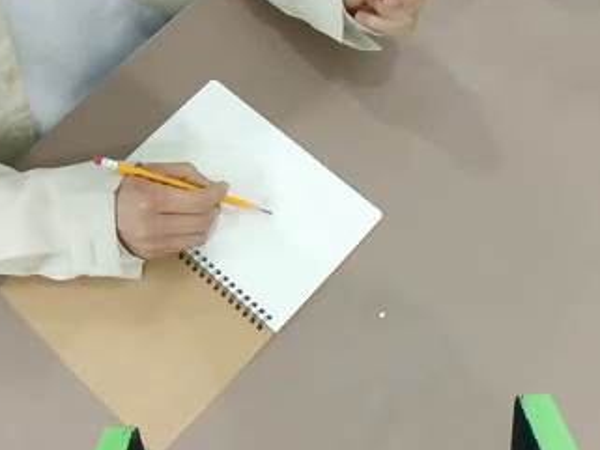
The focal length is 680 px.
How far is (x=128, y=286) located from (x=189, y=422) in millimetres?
128

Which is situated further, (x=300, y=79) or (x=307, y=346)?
(x=300, y=79)

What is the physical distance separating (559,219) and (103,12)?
473mm

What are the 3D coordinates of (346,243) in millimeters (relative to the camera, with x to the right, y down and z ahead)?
(40, 16, 579)

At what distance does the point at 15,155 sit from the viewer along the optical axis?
62.6 cm

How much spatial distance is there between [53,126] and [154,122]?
0.372ft

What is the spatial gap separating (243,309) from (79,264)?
0.141m

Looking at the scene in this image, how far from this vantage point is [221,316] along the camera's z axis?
1.830 feet

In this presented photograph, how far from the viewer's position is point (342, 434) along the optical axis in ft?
1.733

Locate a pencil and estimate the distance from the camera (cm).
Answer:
[180,183], 52.5 cm

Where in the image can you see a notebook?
[214,254]

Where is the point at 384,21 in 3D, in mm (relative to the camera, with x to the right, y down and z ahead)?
(71, -170, 546)

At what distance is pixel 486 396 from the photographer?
21.19 inches

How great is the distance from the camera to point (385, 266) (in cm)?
57.3

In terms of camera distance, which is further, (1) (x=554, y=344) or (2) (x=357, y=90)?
(2) (x=357, y=90)

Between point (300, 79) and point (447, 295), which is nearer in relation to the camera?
point (447, 295)

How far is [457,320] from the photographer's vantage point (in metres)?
0.559

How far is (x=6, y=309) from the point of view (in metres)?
0.557

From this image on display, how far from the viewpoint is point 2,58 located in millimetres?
538
